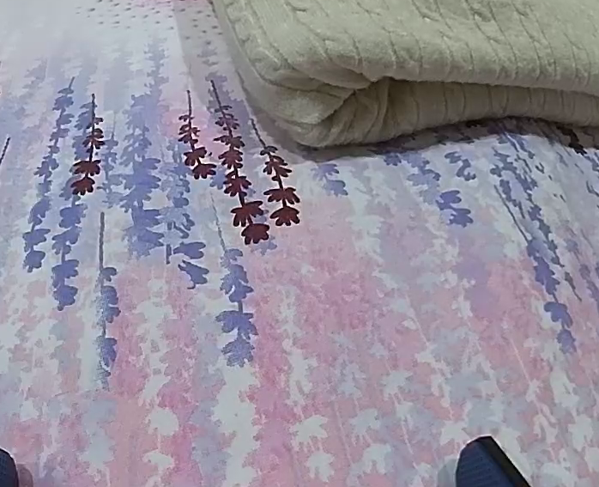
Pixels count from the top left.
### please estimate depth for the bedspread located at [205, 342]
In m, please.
0.128 m

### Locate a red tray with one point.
I'd need a view that shows the red tray, and this one doesn't.

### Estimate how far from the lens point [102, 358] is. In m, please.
0.122 m

